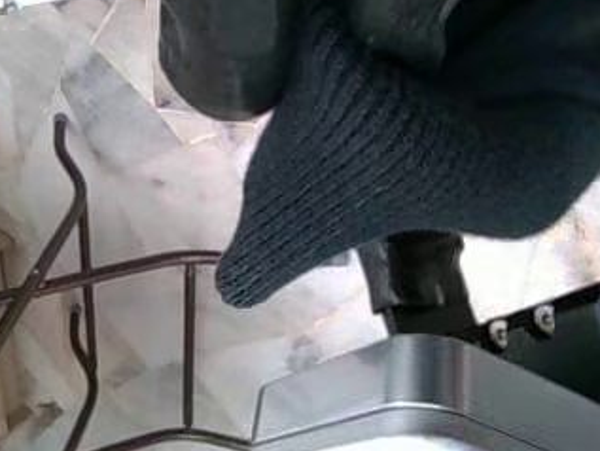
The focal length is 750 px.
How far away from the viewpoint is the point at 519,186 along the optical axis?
0.294 ft

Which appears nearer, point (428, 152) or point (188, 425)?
point (428, 152)

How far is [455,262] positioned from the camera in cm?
16.5

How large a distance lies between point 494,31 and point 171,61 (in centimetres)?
5.0

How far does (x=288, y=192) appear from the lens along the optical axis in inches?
3.40

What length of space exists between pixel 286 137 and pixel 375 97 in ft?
0.038

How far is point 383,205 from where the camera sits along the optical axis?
0.087m

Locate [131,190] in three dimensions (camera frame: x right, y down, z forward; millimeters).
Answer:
(-288, -60, 1268)

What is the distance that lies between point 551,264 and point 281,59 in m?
0.919

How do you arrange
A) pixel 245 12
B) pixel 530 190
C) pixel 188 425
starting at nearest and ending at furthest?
pixel 245 12, pixel 530 190, pixel 188 425

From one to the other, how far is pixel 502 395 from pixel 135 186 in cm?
120.2

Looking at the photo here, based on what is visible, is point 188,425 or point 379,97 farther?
point 188,425

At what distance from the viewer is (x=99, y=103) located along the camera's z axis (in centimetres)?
121.5

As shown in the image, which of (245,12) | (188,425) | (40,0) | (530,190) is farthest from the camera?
(188,425)

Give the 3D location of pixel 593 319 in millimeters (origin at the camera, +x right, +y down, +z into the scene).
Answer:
(49, 15, 130)

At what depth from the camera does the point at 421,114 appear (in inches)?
3.13

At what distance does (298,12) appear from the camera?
0.071 m

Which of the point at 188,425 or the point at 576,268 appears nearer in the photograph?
the point at 576,268

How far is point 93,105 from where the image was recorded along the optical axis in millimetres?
1225

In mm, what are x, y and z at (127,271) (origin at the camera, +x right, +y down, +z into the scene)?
(-243, 65, 1052)

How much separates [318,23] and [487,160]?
26 millimetres

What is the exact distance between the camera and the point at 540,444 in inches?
3.89
